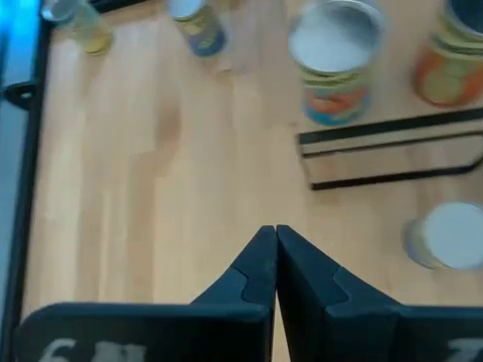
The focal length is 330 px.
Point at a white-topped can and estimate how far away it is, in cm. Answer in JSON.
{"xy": [453, 239], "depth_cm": 31.5}
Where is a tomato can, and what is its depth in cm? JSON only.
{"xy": [193, 14], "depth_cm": 46.9}
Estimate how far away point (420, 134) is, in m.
0.276
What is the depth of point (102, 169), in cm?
55.9
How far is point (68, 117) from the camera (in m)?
0.606
